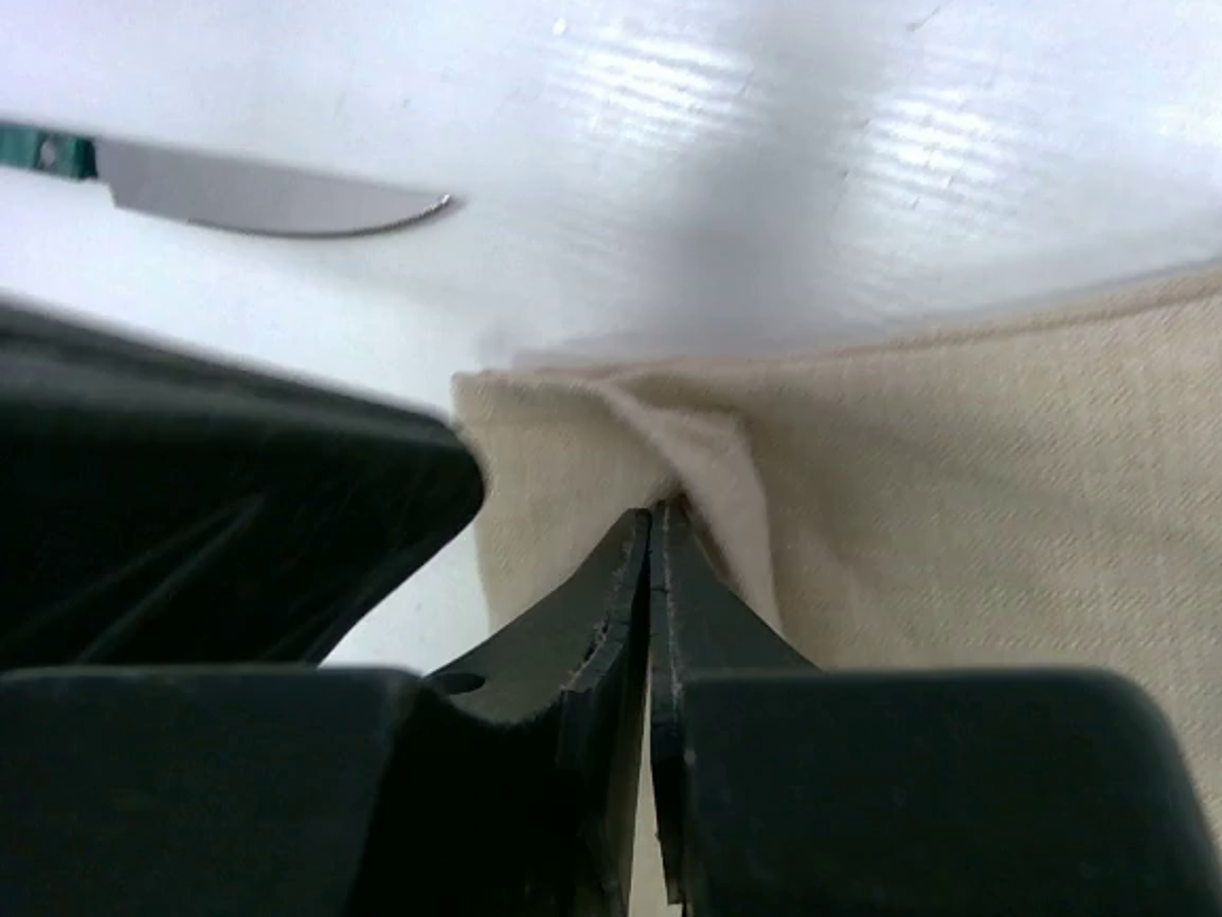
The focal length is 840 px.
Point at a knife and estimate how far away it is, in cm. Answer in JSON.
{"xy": [219, 191], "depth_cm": 21.2}
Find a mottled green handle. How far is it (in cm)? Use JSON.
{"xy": [39, 149], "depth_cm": 23.7}
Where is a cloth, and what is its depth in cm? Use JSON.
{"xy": [1108, 481], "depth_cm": 13.5}
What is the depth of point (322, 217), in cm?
19.9
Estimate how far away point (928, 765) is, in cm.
3.2
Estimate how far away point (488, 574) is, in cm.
19.1
